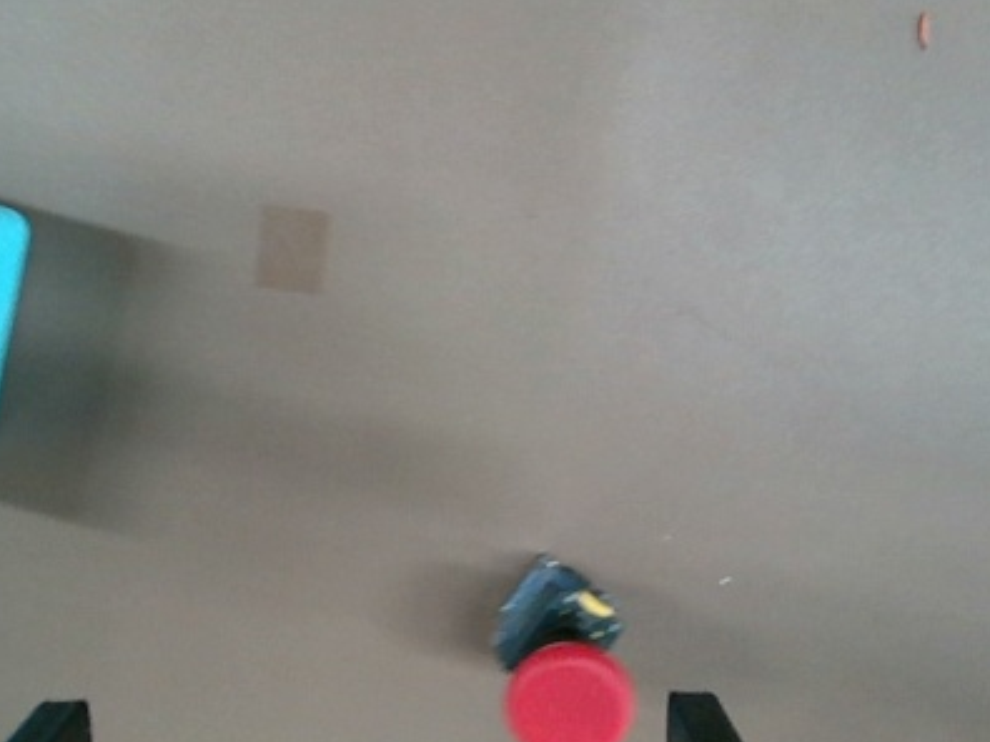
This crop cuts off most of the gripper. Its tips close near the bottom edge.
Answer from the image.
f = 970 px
Question: Tell me how much farther the gripper must advance to line up with the red cap. Roughly is fine.
Answer: about 12 centimeters

Question: What's the left-right separation from the fingertips to the red cap? Roughly is fine.
Answer: right by 5 centimeters

